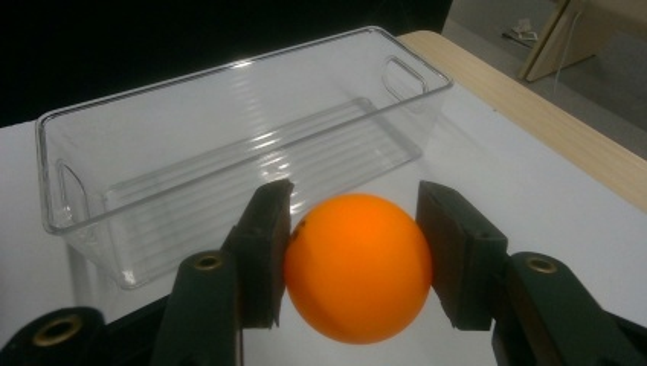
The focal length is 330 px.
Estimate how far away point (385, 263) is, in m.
0.077
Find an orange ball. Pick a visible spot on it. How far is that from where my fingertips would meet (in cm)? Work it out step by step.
Where the fingertips would meet: at (349, 202), depth ≈ 11.2 cm
Orange ball: at (357, 255), depth ≈ 7.8 cm
Ahead = object depth − fingertip depth = 7.8 − 11.2 = -3.4 cm
Right of the fingertips ≈ -0.1 cm
Down from the fingertips ≈ 1.1 cm
Total distance = √(ahead² + right² + down²) = √((-3.4)² + (-0.1)² + 1.1²) = 3.6 cm
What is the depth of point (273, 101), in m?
0.284
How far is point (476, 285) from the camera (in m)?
0.071
